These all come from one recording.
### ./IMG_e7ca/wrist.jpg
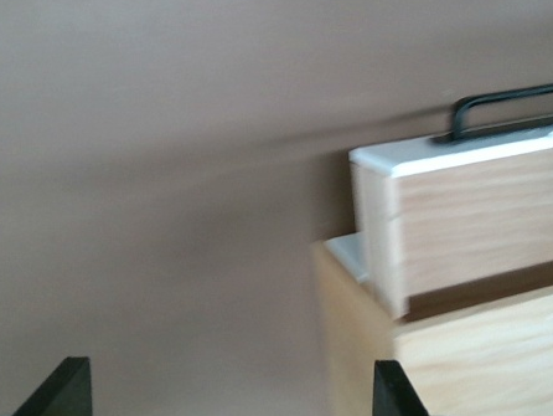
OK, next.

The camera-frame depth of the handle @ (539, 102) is 58.0 cm.
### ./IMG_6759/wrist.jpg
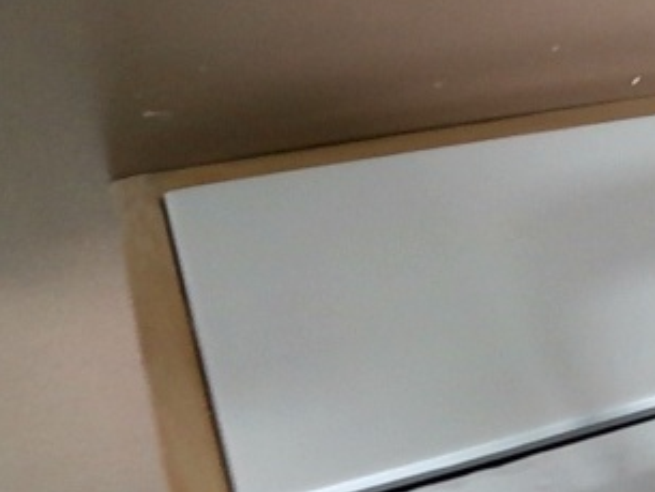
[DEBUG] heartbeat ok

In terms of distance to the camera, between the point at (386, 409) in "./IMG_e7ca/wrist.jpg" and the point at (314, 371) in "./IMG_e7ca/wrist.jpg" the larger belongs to the point at (314, 371) in "./IMG_e7ca/wrist.jpg".
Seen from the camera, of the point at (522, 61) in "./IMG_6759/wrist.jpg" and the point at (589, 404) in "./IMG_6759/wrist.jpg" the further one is the point at (522, 61) in "./IMG_6759/wrist.jpg".
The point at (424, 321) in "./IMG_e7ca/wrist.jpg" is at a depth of 38.3 cm.
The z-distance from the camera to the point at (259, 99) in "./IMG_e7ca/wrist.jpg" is 49.5 cm.
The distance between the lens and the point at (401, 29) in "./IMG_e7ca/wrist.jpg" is 51.1 cm.
